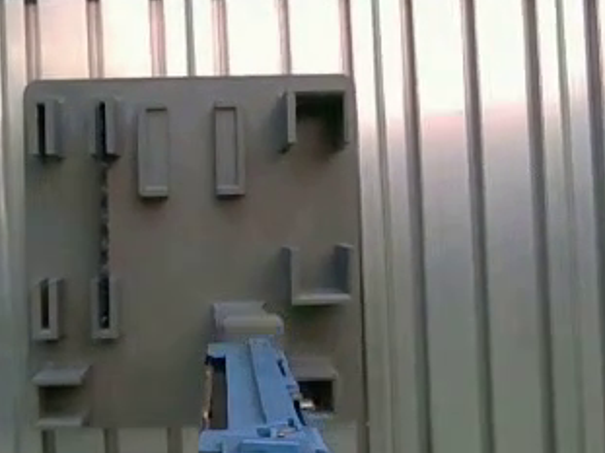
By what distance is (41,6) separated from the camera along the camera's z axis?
468mm

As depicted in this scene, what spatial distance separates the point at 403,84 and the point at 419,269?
118 mm

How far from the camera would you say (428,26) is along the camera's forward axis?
0.500 meters

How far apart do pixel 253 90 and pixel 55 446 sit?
0.255 m

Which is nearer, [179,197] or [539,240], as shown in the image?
[179,197]

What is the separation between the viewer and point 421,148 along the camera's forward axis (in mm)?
499

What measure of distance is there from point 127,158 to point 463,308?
0.232 m

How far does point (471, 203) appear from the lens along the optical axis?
1.654ft

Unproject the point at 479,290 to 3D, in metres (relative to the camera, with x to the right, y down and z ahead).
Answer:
(0.111, 0.041, 0.505)

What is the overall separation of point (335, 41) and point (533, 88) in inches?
5.16

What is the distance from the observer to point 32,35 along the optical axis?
1.544 ft

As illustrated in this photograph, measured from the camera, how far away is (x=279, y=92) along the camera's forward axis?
47.9 centimetres

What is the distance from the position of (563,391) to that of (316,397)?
0.166 meters

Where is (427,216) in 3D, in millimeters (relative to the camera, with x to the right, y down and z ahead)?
(77, -6, 499)

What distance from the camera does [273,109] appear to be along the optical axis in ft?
1.567

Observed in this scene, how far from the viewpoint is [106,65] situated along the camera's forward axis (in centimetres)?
47.3

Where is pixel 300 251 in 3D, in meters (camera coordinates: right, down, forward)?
(-0.002, 0.016, 0.480)

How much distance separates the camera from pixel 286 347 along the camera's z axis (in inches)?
18.82

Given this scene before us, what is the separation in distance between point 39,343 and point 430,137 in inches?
10.88

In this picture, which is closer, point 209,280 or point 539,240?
point 209,280

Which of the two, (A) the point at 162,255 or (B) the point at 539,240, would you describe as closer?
(A) the point at 162,255
